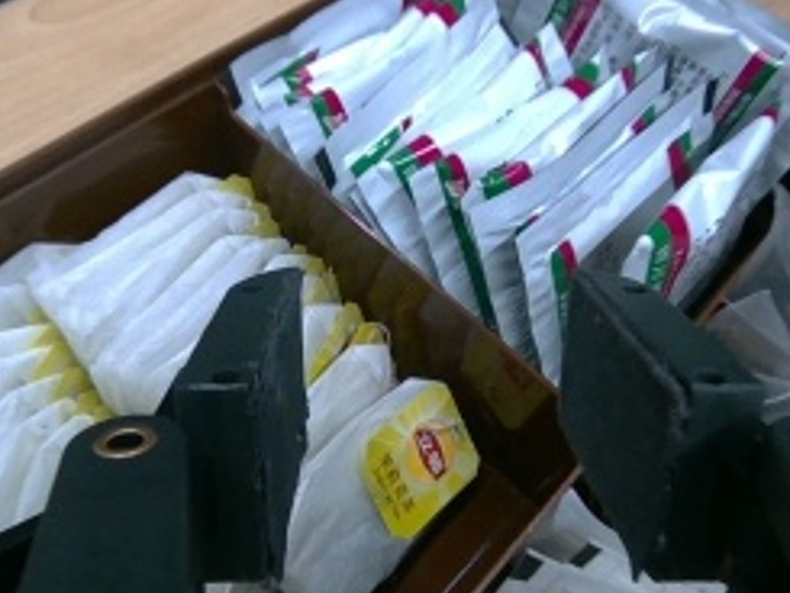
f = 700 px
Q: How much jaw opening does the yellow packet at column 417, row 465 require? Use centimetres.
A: 3.0 cm wide.
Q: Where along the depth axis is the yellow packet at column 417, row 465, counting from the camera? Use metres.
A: 0.164 m, roughly.
